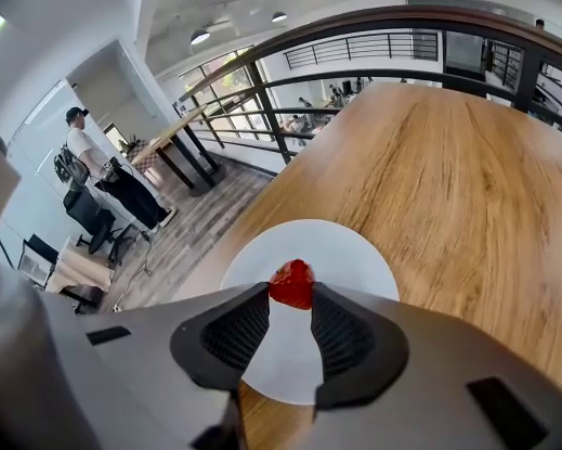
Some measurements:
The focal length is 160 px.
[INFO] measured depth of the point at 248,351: 8.2cm.
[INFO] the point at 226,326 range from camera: 6.9cm.
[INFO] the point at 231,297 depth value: 7.8cm.
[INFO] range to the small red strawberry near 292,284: 10.2cm.
